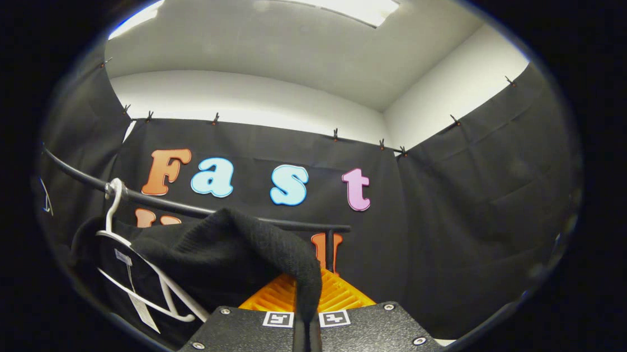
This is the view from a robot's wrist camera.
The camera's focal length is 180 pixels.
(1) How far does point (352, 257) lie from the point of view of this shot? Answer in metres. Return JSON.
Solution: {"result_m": 0.826}
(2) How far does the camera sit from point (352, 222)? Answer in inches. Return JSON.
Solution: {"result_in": 36.6}
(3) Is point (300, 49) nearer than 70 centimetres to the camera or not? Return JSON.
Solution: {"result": false}
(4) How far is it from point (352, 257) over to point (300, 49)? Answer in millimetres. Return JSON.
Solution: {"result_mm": 2338}
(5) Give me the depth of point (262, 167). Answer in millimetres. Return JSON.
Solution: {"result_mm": 985}
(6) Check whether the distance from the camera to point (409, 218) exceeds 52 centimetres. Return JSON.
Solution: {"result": true}
